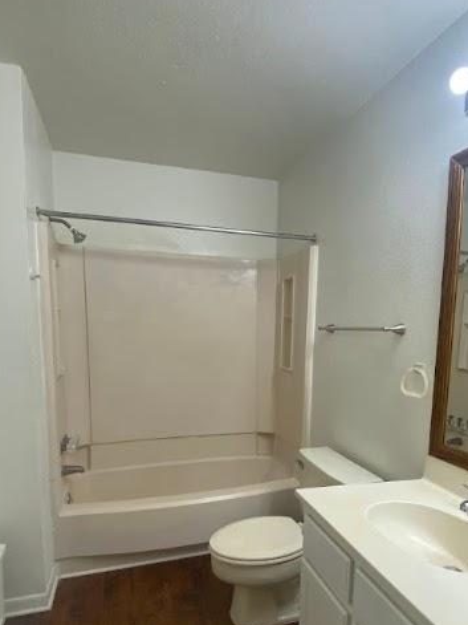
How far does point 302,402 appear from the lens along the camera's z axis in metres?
2.48

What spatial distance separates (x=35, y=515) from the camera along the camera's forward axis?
1919mm

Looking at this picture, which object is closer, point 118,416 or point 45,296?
point 45,296

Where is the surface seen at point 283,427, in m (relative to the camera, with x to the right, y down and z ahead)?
(0.35, 0.84, 2.86)

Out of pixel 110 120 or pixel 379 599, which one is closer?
pixel 379 599

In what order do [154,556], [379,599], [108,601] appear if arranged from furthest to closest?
[154,556] → [108,601] → [379,599]

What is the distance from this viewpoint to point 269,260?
312 centimetres

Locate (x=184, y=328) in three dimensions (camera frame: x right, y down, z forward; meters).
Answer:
(-0.34, 0.14, 3.04)

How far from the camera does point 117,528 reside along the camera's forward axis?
215 cm

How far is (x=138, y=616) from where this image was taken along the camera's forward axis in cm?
182

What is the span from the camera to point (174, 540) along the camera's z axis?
221cm

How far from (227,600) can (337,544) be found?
121 cm

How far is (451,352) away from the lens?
4.63 feet

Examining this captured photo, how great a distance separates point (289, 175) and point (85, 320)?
5.40ft

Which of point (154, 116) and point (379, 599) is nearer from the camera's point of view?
point (379, 599)

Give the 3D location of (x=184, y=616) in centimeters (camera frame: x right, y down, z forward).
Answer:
(-24, 147, 180)

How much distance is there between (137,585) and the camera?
207 cm

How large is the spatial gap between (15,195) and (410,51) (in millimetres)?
1676

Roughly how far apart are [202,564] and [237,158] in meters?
2.48

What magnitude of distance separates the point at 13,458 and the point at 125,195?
174 cm

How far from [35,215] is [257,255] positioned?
1.52 metres

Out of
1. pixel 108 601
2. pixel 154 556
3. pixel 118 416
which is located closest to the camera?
pixel 108 601

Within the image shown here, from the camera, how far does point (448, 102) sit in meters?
1.56
